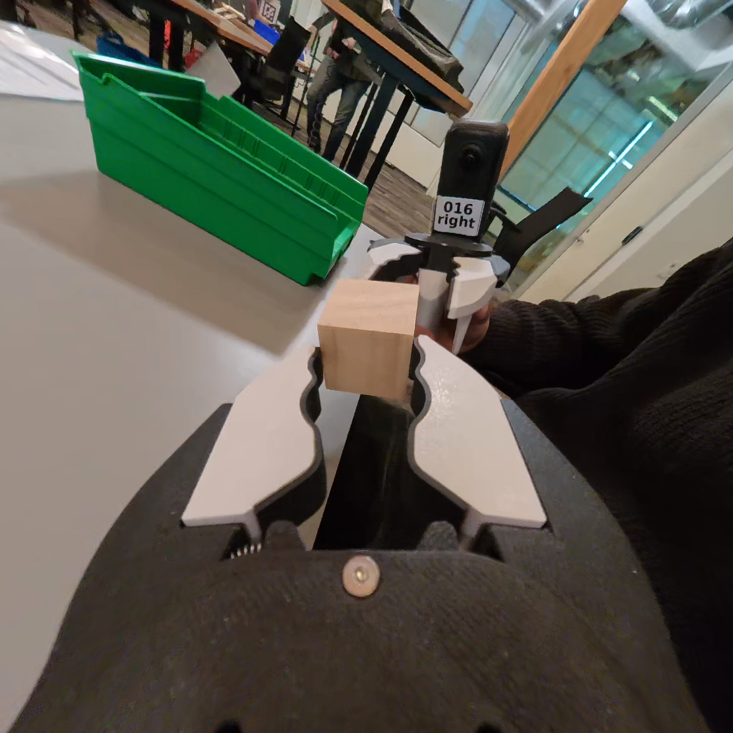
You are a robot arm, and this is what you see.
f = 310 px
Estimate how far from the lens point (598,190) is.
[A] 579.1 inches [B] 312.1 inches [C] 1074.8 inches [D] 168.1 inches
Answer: [D]
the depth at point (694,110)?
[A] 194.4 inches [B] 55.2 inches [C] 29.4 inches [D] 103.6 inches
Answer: [D]
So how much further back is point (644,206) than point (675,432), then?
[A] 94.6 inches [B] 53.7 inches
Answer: [A]
